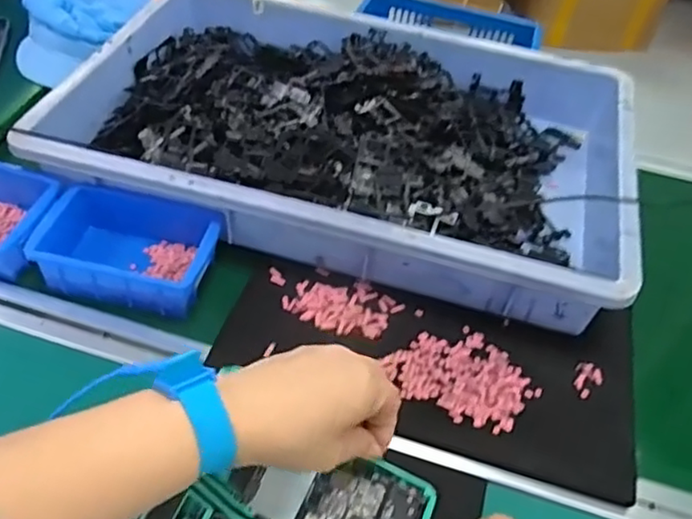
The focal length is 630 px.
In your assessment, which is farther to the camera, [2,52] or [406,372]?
[2,52]

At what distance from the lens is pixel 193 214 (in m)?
0.58

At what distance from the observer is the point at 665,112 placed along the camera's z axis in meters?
2.34

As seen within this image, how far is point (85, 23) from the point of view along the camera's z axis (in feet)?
2.38

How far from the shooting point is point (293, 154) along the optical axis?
600mm

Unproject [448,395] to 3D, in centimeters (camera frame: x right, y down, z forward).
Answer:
(8.1, 10.9, 49.9)

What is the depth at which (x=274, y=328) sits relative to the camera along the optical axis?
0.53 meters

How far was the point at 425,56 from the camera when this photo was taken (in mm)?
739

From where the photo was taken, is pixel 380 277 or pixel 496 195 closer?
pixel 380 277

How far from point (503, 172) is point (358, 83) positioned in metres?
0.18

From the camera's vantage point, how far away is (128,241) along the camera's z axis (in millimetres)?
587

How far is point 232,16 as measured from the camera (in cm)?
80.3

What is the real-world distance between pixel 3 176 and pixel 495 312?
0.48 meters

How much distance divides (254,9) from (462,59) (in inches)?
10.01

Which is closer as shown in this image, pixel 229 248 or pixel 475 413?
pixel 475 413

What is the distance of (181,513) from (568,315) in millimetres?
350

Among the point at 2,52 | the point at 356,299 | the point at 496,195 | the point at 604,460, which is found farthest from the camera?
the point at 2,52

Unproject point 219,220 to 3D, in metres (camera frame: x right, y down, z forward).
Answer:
(-0.112, -0.033, 0.553)

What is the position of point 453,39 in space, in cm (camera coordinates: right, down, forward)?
(12.4, -25.5, 75.2)

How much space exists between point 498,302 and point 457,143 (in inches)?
7.21

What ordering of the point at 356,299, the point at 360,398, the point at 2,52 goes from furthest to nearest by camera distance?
the point at 2,52 > the point at 356,299 > the point at 360,398

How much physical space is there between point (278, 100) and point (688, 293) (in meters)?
0.61

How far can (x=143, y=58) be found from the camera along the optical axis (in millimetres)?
692
